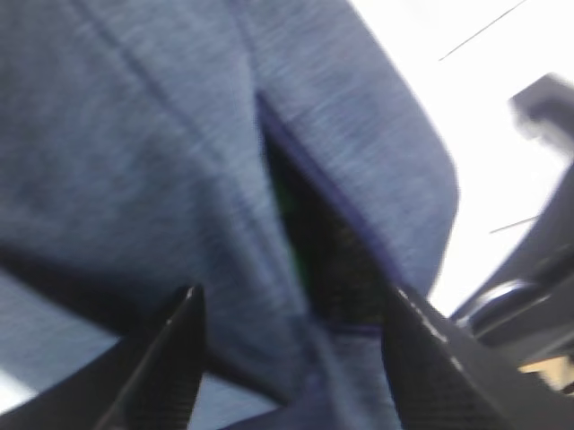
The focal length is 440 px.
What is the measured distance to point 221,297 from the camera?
0.366ft

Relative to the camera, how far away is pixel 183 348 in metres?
0.087

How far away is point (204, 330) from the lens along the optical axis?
90mm

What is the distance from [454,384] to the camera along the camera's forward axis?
0.073 meters

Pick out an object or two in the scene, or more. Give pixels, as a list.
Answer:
- dark slit (315, 243)

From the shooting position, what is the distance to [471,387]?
0.230 feet

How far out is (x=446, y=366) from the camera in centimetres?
7.5

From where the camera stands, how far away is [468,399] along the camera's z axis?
6.8 centimetres

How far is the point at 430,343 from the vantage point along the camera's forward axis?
8.2 centimetres
